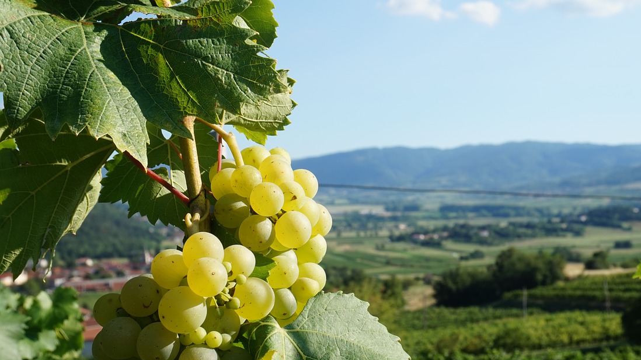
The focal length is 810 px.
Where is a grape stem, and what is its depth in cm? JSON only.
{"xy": [159, 179], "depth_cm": 30.8}
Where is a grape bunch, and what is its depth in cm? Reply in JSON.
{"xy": [213, 296], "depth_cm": 28.3}
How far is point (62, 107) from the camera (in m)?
0.255
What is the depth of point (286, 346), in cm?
28.1
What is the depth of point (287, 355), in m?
0.279
